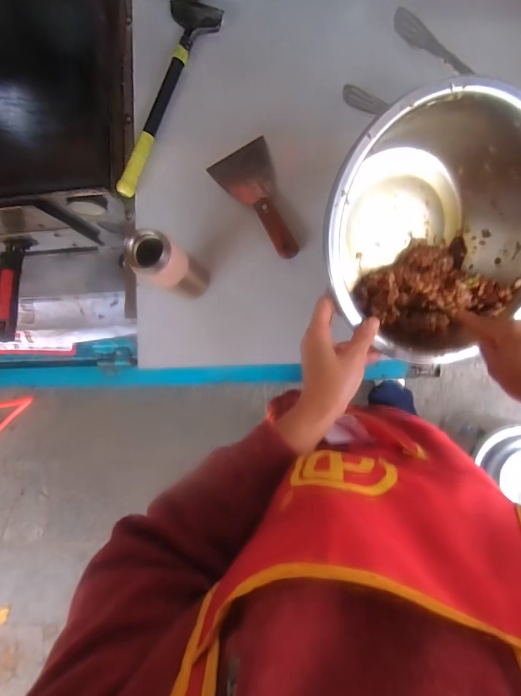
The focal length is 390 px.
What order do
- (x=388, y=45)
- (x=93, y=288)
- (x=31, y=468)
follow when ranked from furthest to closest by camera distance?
(x=31, y=468), (x=93, y=288), (x=388, y=45)

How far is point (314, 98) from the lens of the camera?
1.832 feet

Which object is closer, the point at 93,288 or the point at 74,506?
the point at 93,288

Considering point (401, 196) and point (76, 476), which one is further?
point (76, 476)

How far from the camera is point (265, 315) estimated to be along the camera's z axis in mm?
567

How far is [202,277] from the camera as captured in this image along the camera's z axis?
554mm

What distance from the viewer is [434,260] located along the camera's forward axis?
0.479 metres

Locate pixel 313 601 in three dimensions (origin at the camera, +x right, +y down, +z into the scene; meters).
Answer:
(0.026, 0.123, 0.187)

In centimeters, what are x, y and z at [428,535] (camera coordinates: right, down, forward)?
(10.0, 11.1, 22.9)

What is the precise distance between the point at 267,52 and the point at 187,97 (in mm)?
134

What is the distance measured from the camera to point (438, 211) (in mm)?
496

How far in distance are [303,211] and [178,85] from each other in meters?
0.271

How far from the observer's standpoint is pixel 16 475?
56.18 inches

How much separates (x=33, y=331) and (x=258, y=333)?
59.2cm

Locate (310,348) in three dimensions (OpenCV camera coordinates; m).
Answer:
(0.047, 0.000, 0.370)

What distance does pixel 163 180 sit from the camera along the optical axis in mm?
568

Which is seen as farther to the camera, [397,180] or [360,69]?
[360,69]

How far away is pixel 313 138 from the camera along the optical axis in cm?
55.2

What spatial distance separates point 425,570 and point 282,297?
0.407m

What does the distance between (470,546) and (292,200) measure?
46.4 cm

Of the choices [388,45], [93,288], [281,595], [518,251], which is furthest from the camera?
[93,288]

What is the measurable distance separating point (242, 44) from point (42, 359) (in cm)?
77.9

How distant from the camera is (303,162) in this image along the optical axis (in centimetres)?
55.1
